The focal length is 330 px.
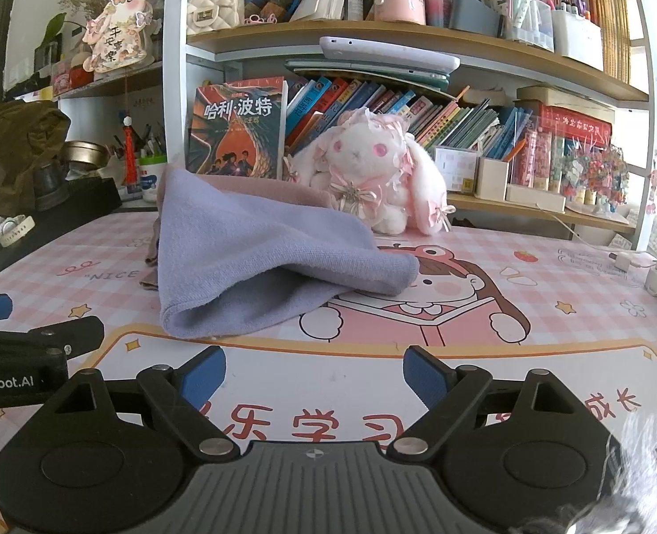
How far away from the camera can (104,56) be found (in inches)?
16.96

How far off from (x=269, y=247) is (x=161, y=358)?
0.368 ft

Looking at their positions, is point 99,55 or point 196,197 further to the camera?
point 99,55

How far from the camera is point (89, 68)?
429mm

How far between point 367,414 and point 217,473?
14.2cm

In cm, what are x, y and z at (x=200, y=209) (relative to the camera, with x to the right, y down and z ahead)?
(-10.9, -4.9, 26.4)

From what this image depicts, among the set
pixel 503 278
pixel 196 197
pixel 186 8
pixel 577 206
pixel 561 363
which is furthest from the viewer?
pixel 577 206

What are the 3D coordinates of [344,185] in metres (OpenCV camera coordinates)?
(0.022, -0.112, 0.448)

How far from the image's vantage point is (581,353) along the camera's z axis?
0.209 metres

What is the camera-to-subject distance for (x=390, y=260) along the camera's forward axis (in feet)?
0.889

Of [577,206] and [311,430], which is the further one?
[577,206]

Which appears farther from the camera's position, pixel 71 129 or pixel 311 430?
pixel 71 129

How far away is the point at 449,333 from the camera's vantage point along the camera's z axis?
0.801ft

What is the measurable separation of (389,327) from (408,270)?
54mm

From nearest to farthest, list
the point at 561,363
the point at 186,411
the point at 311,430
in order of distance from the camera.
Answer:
the point at 186,411, the point at 311,430, the point at 561,363

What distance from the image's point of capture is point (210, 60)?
54.3 cm

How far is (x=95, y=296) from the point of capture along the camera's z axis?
27.6 cm

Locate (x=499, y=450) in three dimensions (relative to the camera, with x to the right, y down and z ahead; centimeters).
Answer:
(3.3, 3.5, 5.0)

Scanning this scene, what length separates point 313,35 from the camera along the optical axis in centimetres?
46.3

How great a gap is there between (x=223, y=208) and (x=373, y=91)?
1.274 ft

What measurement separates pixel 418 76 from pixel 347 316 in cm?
41.3

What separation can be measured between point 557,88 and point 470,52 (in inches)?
7.61

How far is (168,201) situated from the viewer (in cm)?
27.8
